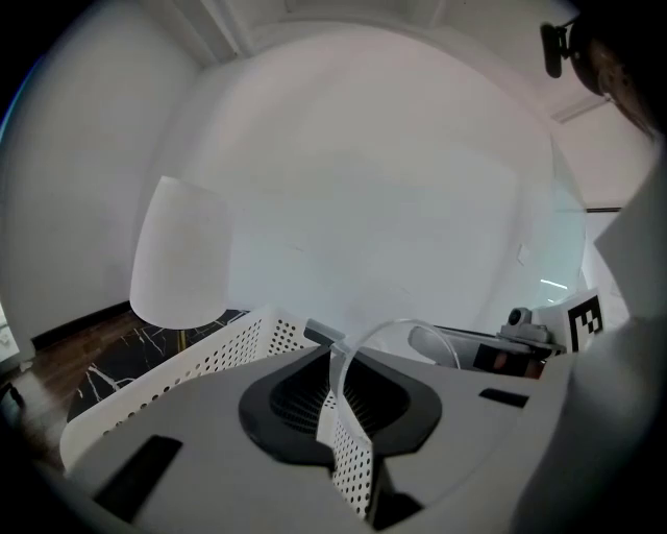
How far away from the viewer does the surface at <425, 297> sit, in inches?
23.3 inches
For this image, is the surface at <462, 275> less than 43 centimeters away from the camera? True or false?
false
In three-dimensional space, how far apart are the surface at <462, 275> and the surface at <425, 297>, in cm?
19.6 centimeters
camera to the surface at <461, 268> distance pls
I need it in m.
0.564 meters
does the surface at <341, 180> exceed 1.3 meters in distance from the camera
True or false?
false
